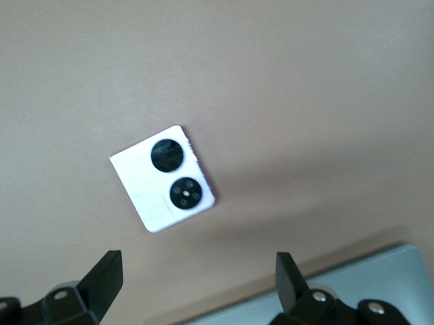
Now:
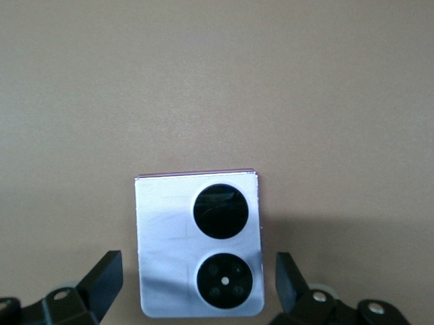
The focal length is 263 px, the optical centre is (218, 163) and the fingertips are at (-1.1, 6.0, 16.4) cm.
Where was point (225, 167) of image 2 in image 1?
[161, 129]
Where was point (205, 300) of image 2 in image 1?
[179, 209]
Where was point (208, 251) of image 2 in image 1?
[170, 181]
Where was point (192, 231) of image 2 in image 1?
[156, 173]
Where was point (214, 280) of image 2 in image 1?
[180, 195]
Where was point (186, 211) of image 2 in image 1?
[148, 164]
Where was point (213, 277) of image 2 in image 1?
[178, 194]
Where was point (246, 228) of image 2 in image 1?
[185, 158]
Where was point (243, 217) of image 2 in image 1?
[181, 153]
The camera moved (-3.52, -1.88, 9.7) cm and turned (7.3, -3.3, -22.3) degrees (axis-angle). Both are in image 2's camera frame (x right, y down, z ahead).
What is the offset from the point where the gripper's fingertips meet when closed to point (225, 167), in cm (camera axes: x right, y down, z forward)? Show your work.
Same point in image 1: (161, 129)
Lens distortion: small
With the camera's turn undone = (161, 129) rotated by (-7.3, 3.3, 22.3) degrees = (187, 146)
Shift in x = 187 - 225 = -38 px
Pixels from centre = 187 - 218 = -31 px
Depth = (focal length * move right - pixels from centre * move ahead) / shift = (263 * (-3.52) - (-31) * 9.7) / (-38) = (-925.76 - (-300.7)) / (-38) = -625.06 / (-38) = 16.4 cm
Right of the camera = (x - centre x) * depth / focal length = (225 - 218) * 16.4 / 263 = 0.4 cm
Down from the camera = (y - centre y) * depth / focal length = (167 - 163) * 16.4 / 263 = 0.2 cm
From the fingertips = (right, down, depth) - fingertips = (0.4, 0.2, 16.4) - (-1.1, 6.0, 16.4) = (1.5, -5.8, 0.0) cm
Is that point where the fingertips would close? no
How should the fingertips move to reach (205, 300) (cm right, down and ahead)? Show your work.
Same point in image 1: (179, 209)
Lens distortion: small
With the camera's turn undone = (179, 209) rotated by (-7.3, 3.3, 22.3) degrees = (172, 227)
Shift in y = 227 - 300 = -73 px
Pixels from centre = 227 - 163 = 64 px
Depth = (focal length * move down - pixels from centre * move ahead) / shift = (263 * (-1.88) - 64 * 9.7) / (-73) = (-494.44 - 620.8) / (-73) = -1115.24 / (-73) = 15.3 cm
Right of the camera = (x - centre x) * depth / focal length = (205 - 218) * 15.3 / 263 = -0.8 cm
Down from the camera = (y - centre y) * depth / focal length = (300 - 163) * 15.3 / 263 = 8.0 cm
From the fingertips = (right, down, depth) - fingertips = (-0.8, 8.0, 15.3) - (-1.1, 6.0, 16.4) = (0.3, 2.0, -1.1) cm
Is that point where the fingertips would close? no
